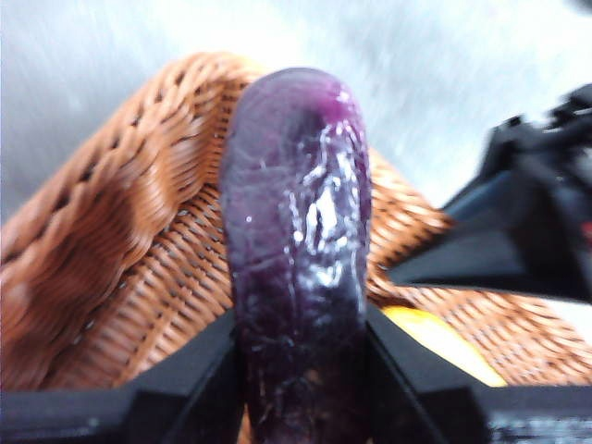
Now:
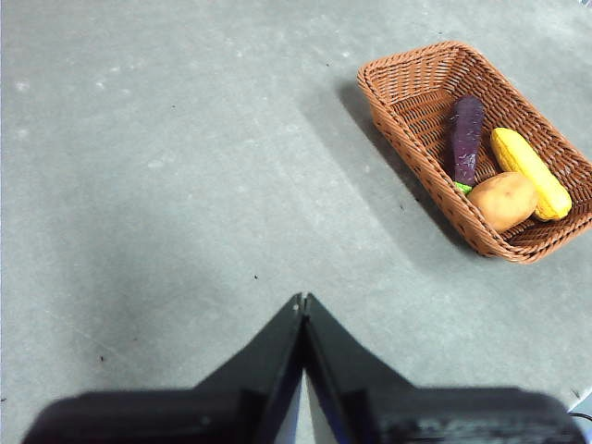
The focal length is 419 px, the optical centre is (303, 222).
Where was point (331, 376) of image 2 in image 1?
on the gripper
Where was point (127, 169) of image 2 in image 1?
out of view
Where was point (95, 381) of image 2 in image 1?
out of view
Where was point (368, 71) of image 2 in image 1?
out of view
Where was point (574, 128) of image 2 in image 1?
out of view
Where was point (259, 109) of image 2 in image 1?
out of view
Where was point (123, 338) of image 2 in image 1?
out of view
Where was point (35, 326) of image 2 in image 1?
out of view
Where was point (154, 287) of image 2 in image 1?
out of view
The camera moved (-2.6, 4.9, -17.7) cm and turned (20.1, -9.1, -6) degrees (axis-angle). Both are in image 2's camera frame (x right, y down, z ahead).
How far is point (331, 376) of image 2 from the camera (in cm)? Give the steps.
Match in image 1: it moves with the camera, so can't triangulate
Depth by eye ≈ 8.2 cm
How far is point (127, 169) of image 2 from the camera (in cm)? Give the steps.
Match in image 1: out of view, so can't triangulate
Depth by eye ≈ 45.4 cm
